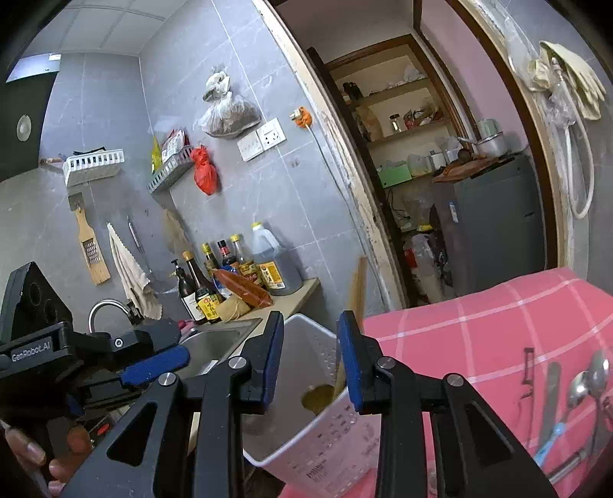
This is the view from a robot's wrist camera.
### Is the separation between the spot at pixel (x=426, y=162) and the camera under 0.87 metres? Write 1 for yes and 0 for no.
0

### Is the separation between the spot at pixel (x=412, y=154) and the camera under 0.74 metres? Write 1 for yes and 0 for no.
0

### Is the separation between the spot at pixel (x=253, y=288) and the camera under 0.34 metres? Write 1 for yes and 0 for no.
0

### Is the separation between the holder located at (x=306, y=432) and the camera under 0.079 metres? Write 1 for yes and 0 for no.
0

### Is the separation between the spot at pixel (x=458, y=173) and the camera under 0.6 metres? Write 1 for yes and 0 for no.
0

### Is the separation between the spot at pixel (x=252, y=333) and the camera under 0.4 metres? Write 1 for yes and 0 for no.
0

